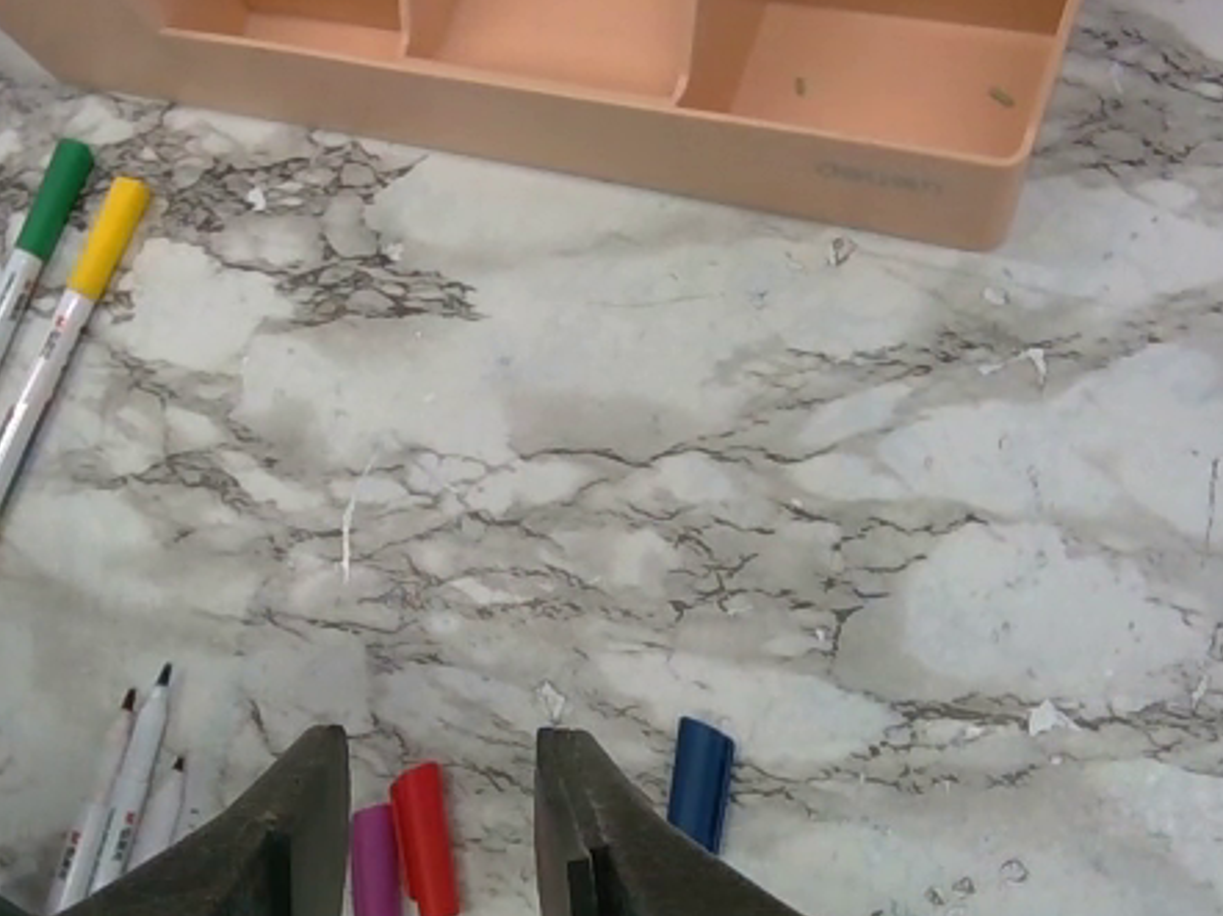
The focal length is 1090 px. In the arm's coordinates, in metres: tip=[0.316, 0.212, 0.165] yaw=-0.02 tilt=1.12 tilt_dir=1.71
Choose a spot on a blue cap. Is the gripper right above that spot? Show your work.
Blue cap: pixel (698, 801)
Going straight down, the gripper lands at: (635, 796)
Error right in the image ≈ 0.018 m
Error up in the image ≈ -0.002 m
Image right, in the arm's axes = (cos(yaw), sin(yaw)) = (cos(-0.02), sin(-0.02)) = (1.000, -0.020)
Image up, in the arm's axes = (-sin(yaw), cos(yaw)) = (0.020, 1.000)
Move = error right × image right + error up × image up = 0.018 × (1.000, -0.020) + (-0.002) × (0.020, 1.000) = (0.018, -0.002) m
Goal = tip + move = (0.316, 0.212) + (0.018, -0.002) = (0.334, 0.210) m
Length of the move = √(0.018² + (-0.002)²) = 0.018 m
Lined up (within 0.02 m)? 0.018 < 0.02, so yes
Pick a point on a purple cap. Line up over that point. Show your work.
Purple cap: pixel (372, 828)
Going straight down, the gripper lands at: (635, 796)
Error right in the image ≈ -0.071 m
Error up in the image ≈ -0.007 m
Image right, in the arm's axes = (cos(yaw), sin(yaw)) = (cos(-0.02), sin(-0.02)) = (1.000, -0.020)
Image up, in the arm's axes = (-sin(yaw), cos(yaw)) = (0.020, 1.000)
Move = error right × image right + error up × image up = -0.071 × (1.000, -0.020) + (-0.007) × (0.020, 1.000) = (-0.071, -0.006) m
Goal = tip + move = (0.316, 0.212) + (-0.071, -0.006) = (0.245, 0.206) m
Length of the move = √((-0.071)² + (-0.006)²) = 0.071 m
Lined up before the move (within 0.02 m)? 0.071 ≥ 0.02, so no
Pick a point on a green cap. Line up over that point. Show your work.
Green cap: pixel (73, 164)
Going straight down, the gripper lands at: (635, 796)
Error right in the image ≈ -0.180 m
Error up in the image ≈ 0.214 m
Image right, in the arm's axes = (cos(yaw), sin(yaw)) = (cos(-0.02), sin(-0.02)) = (1.000, -0.020)
Image up, in the arm's axes = (-sin(yaw), cos(yaw)) = (0.020, 1.000)
Move = error right × image right + error up × image up = -0.180 × (1.000, -0.020) + 0.214 × (0.020, 1.000) = (-0.176, 0.218) m
Goal = tip + move = (0.316, 0.212) + (-0.176, 0.218) = (0.140, 0.430) m
Length of the move = √((-0.176)² + 0.218²) = 0.280 m
Lined up before the move (within 0.02 m)? 0.280 ≥ 0.02, so no
